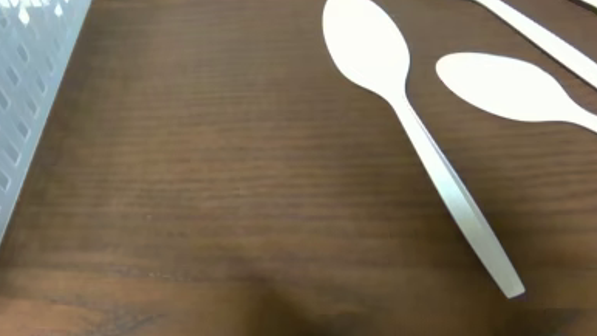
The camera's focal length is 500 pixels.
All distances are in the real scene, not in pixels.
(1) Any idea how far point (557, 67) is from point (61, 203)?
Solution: 243 millimetres
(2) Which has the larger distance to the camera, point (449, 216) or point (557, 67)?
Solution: Point (557, 67)
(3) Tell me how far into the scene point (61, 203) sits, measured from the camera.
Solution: 221 millimetres
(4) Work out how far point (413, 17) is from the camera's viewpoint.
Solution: 274 millimetres
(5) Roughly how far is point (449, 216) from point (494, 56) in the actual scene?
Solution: 96 millimetres
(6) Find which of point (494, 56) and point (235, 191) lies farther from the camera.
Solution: Point (494, 56)
